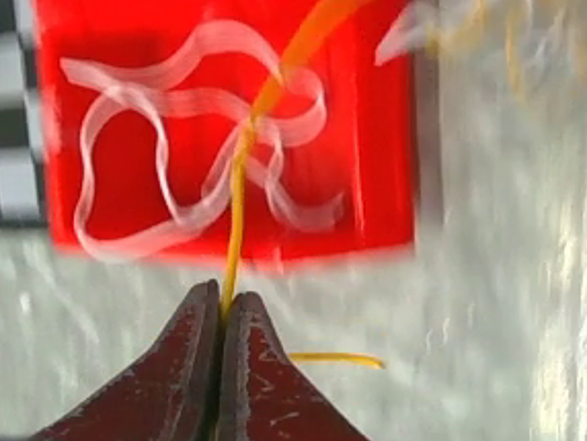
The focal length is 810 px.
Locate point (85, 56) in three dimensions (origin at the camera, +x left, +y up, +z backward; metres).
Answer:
(0.107, 0.084, -0.407)

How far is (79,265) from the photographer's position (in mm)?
517

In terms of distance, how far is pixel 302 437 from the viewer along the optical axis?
8.0 cm

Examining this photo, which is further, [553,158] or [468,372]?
[468,372]

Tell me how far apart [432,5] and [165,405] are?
0.321 meters

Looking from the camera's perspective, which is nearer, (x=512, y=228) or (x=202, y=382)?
(x=202, y=382)

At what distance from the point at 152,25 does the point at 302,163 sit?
0.345 ft

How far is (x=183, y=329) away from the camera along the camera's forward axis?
0.117m

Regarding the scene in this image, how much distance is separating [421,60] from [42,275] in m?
0.300

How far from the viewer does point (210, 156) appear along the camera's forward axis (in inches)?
17.36

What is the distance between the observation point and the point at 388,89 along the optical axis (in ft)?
1.168

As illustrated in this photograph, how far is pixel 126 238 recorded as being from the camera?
385 millimetres

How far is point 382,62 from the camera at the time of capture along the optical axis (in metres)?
0.353

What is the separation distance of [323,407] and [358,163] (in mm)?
270

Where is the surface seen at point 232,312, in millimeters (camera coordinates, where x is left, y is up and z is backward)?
(10, -15, -127)

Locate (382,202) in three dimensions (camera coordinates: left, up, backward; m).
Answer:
(-0.039, 0.008, -0.360)

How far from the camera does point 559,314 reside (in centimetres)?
36.7

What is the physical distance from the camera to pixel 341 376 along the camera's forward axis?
0.429 metres

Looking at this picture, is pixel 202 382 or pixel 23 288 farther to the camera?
pixel 23 288

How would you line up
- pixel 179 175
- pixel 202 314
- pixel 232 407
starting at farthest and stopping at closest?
pixel 179 175, pixel 202 314, pixel 232 407

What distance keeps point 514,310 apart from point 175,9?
20.7 centimetres

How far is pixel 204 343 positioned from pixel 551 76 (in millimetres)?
284

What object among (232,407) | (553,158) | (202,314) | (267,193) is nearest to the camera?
(232,407)
